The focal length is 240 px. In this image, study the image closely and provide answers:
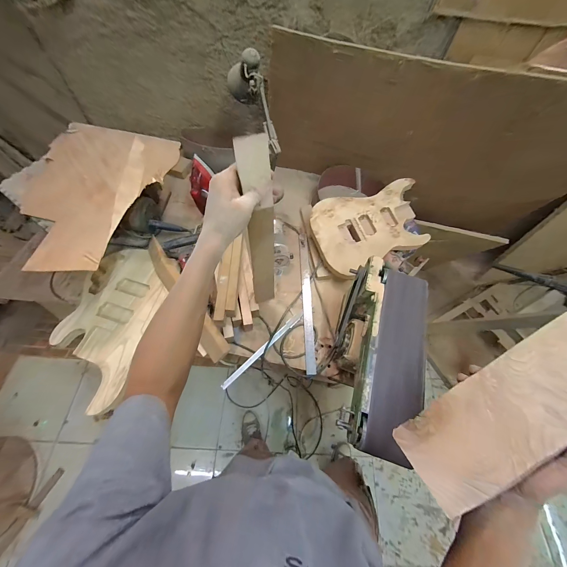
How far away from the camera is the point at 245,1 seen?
0.765 metres

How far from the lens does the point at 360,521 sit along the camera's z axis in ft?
1.205

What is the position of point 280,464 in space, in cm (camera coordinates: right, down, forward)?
(-0.6, 36.9, 49.1)

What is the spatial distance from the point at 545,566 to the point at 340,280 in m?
1.557

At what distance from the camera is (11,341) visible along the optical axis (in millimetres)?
1344

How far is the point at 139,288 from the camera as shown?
79.6 centimetres

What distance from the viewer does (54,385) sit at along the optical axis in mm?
1219

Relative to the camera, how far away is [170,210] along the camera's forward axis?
1006 mm

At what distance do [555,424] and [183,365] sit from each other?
465mm

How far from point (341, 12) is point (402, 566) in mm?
2157

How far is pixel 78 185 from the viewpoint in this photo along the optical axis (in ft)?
2.170

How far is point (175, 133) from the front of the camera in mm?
1170

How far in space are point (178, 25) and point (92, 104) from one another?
0.541 m

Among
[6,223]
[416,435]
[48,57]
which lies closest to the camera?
[416,435]

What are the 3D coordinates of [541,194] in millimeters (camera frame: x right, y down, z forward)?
(1168, -403, 1087)

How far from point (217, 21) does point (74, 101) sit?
0.732 m

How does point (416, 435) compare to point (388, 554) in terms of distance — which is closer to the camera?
point (416, 435)

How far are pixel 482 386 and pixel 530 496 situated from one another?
11.7 centimetres

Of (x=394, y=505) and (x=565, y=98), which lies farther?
(x=394, y=505)

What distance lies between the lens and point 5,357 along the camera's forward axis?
1.324 m

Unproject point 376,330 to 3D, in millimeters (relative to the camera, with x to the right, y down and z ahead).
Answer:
(204, 104, 529)

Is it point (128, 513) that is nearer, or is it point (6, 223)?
point (128, 513)

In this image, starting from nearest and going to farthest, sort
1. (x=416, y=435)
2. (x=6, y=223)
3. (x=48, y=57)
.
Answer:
(x=416, y=435) < (x=48, y=57) < (x=6, y=223)
